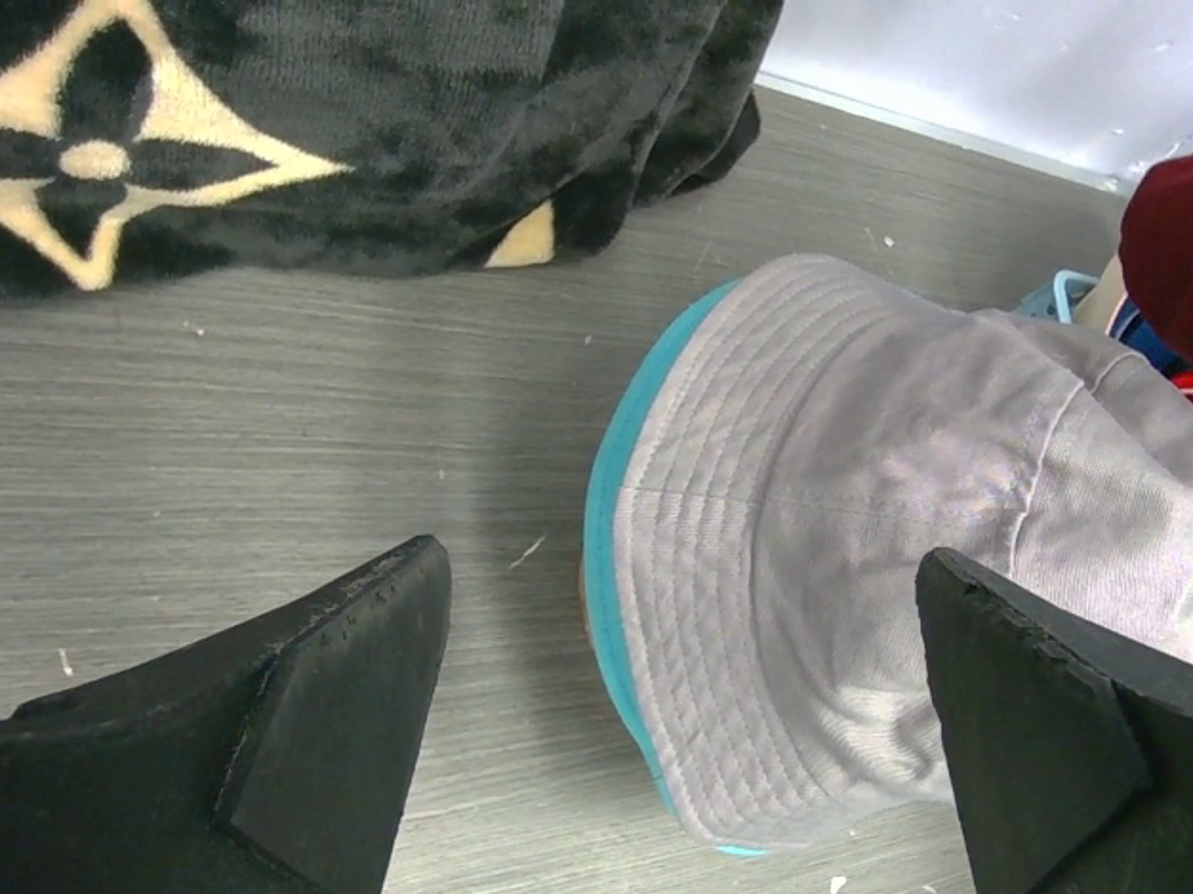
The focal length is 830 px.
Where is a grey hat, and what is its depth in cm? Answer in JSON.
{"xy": [856, 427], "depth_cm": 24.7}
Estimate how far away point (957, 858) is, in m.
0.48
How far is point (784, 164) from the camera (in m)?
0.56
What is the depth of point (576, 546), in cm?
41.9
